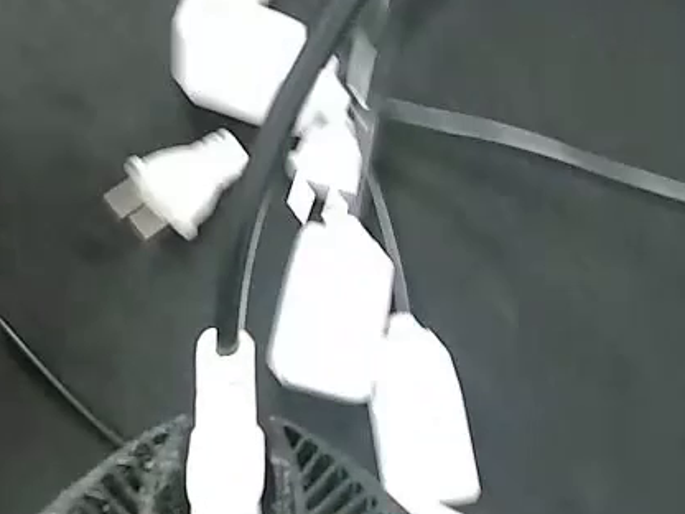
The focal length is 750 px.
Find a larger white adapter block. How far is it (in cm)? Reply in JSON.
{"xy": [335, 303], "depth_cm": 24.0}
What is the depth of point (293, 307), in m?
0.243
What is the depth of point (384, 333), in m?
0.243
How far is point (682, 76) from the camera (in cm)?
30.4
